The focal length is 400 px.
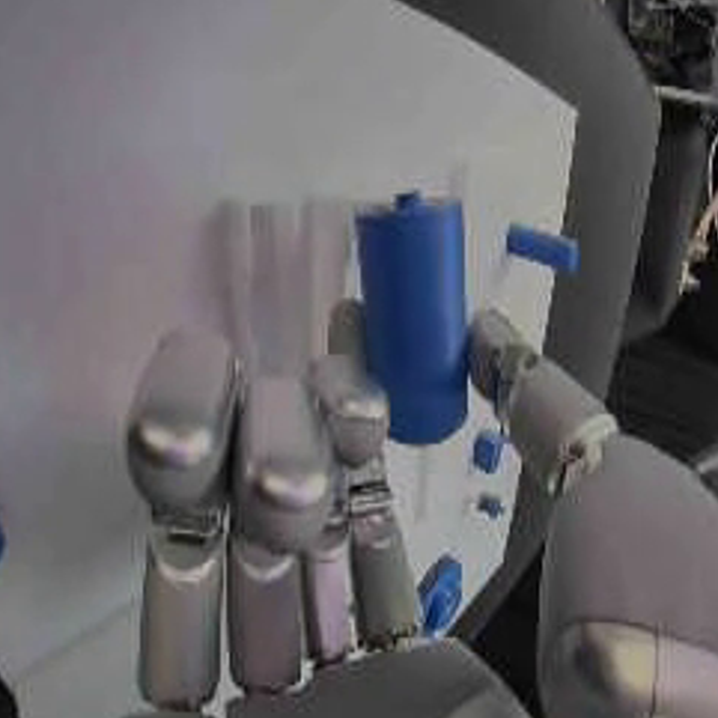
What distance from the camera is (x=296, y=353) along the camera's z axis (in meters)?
0.152

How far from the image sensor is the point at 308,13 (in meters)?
0.118

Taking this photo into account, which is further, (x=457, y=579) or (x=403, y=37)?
(x=457, y=579)

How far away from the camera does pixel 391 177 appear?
16.1 cm

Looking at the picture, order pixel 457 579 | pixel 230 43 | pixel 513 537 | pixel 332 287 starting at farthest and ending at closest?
pixel 513 537, pixel 457 579, pixel 332 287, pixel 230 43

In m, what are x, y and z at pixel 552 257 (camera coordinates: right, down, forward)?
(0.105, -0.047, 0.203)

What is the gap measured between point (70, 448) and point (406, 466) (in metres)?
0.167

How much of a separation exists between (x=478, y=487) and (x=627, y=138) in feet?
1.216

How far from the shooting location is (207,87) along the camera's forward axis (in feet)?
0.347

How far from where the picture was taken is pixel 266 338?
0.143 meters

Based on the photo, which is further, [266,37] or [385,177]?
[385,177]

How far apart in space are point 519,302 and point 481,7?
15.8cm

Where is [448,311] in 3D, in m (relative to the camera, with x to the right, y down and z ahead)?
(0.026, -0.011, 0.116)

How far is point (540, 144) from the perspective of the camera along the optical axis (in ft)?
0.781

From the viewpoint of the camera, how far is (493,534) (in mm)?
373

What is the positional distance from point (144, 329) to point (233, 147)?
50 millimetres

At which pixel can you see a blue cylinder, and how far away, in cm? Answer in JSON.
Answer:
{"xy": [412, 311], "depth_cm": 11.5}

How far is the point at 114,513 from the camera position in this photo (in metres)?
0.117
